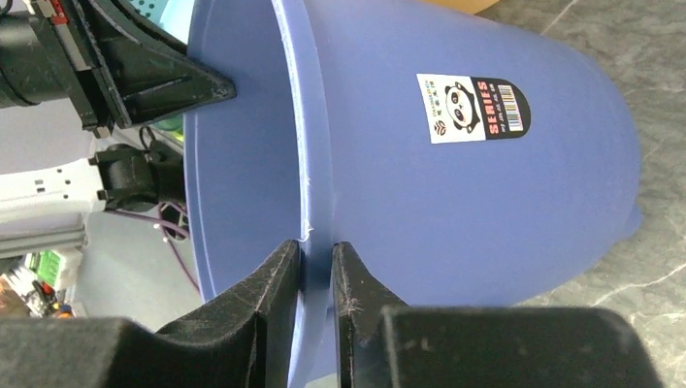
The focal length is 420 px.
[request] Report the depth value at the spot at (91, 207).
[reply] 53.4 cm
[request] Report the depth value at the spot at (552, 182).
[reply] 21.9 cm
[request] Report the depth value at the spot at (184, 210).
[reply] 66.9 cm
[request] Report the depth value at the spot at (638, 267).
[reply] 37.2 cm
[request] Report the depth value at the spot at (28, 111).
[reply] 71.8 cm
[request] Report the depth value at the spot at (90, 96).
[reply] 26.7 cm
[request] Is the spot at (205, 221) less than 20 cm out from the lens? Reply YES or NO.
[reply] NO
